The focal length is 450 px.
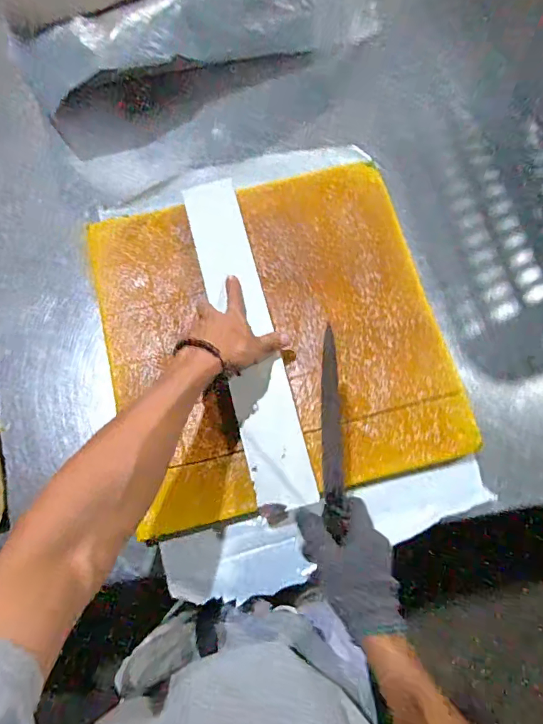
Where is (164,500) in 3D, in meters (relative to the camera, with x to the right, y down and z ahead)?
(-0.129, 0.167, 0.548)

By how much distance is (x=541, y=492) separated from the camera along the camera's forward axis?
22.40 inches

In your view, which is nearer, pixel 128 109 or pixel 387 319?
pixel 387 319

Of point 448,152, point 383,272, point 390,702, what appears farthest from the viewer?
point 448,152

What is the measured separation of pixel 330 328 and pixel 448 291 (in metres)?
0.19

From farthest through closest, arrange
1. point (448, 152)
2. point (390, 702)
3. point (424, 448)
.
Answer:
1. point (448, 152)
2. point (424, 448)
3. point (390, 702)

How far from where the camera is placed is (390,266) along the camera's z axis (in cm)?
61.3

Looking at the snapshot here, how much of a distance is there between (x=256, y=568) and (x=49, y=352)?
0.40m

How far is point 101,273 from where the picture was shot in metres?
0.62

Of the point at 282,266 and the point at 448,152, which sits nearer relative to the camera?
the point at 282,266

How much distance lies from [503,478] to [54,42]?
0.83 metres

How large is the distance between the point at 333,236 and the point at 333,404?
9.02 inches

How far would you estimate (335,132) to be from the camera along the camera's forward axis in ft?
2.60

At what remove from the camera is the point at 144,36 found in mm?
632

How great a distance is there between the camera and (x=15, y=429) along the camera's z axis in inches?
23.86

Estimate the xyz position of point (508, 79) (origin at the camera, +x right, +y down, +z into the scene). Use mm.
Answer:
(360, -430, 692)

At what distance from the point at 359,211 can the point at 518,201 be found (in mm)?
253

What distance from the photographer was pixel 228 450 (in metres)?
0.55

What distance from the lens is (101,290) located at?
24.38 inches

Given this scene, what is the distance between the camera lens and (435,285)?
644 millimetres

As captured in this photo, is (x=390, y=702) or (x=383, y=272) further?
(x=383, y=272)

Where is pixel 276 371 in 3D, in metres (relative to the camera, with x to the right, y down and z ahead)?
(0.006, 0.012, 0.562)

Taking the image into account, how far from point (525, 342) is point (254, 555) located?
45.1cm
